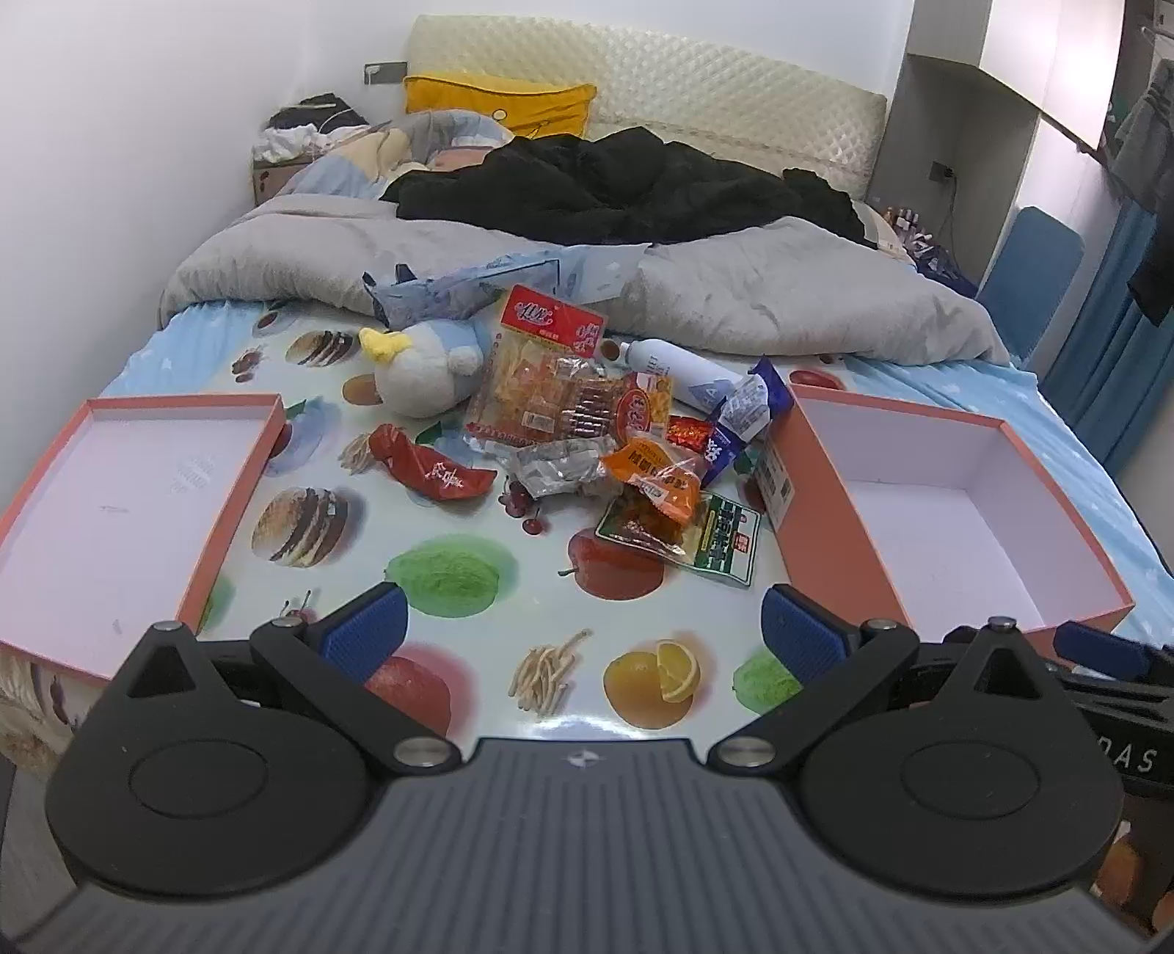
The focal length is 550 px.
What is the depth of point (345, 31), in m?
1.450
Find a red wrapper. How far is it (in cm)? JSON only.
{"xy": [434, 466], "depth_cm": 48.8}
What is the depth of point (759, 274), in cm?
81.4
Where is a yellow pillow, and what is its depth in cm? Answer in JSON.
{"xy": [499, 106], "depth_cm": 152.4}
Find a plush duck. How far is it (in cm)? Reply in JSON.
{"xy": [425, 366], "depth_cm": 51.1}
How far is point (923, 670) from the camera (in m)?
0.079
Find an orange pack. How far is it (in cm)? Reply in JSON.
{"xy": [656, 478], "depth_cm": 48.9}
